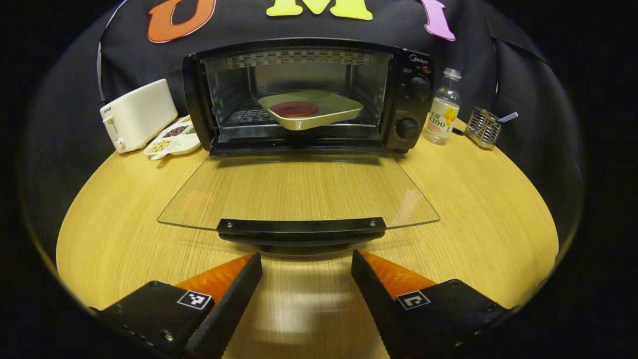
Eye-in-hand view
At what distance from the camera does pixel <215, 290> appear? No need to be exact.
3 inches
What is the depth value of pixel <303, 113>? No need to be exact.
10 inches
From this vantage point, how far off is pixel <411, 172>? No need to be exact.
10 inches
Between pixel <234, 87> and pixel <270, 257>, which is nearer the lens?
pixel <270, 257>
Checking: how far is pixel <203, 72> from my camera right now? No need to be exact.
7 inches
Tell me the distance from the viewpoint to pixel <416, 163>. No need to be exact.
11 inches
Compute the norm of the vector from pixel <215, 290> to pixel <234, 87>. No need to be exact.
14 inches
